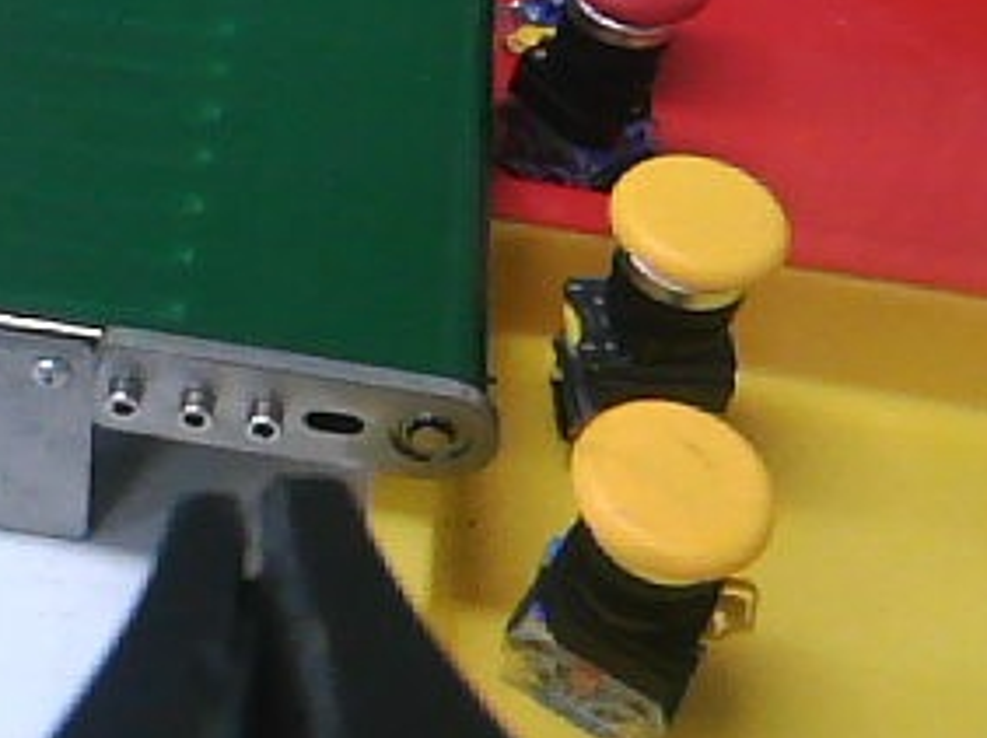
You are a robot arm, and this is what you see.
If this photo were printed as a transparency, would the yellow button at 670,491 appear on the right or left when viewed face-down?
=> Left
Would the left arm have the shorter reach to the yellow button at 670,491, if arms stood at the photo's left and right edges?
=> No
